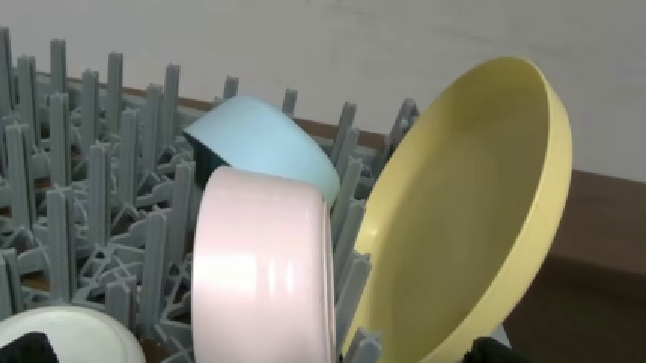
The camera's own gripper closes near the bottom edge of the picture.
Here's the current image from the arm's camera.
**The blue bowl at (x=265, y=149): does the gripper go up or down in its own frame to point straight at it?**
Down.

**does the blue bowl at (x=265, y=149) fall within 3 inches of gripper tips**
No.

